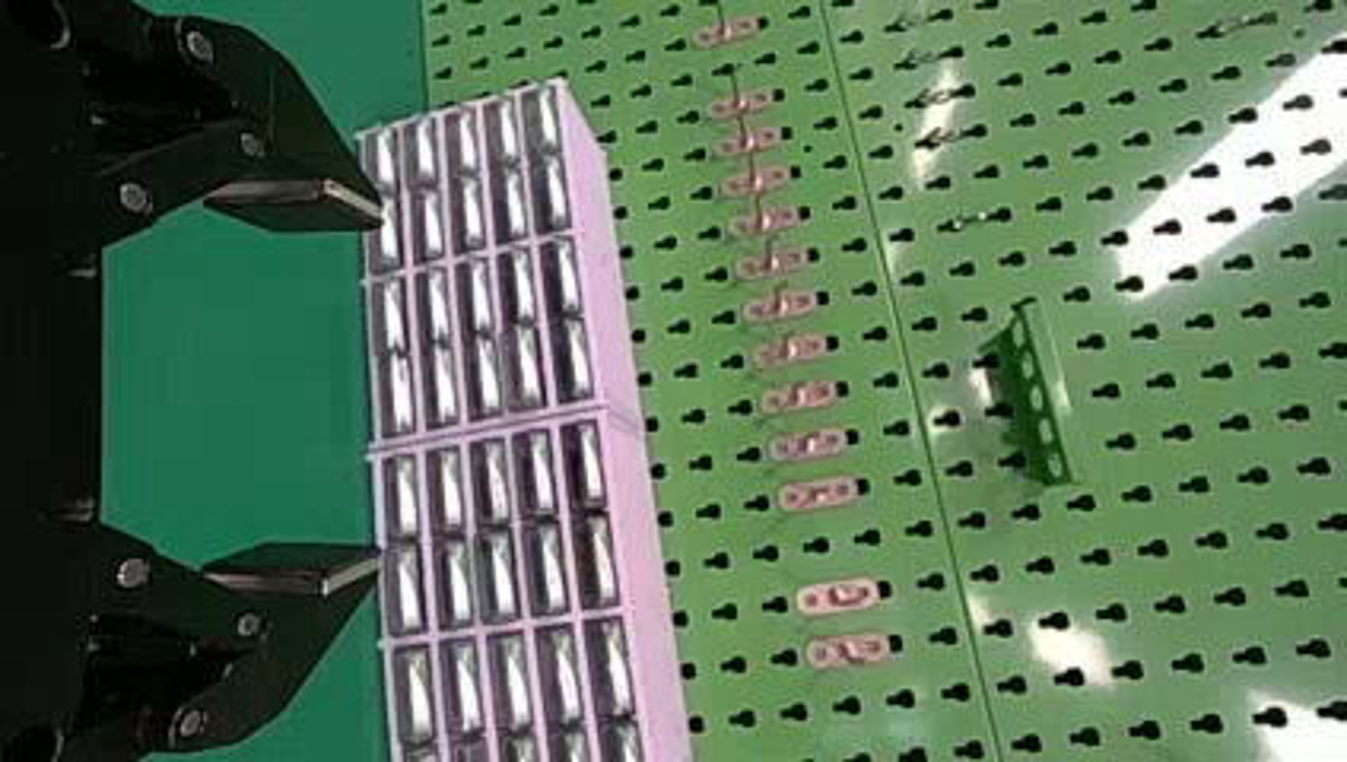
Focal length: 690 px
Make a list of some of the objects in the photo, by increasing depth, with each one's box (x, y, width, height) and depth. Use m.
1. green pegboard: [426, 0, 921, 762], 0.606 m
2. green metal bracket: [988, 302, 98, 184], 0.631 m

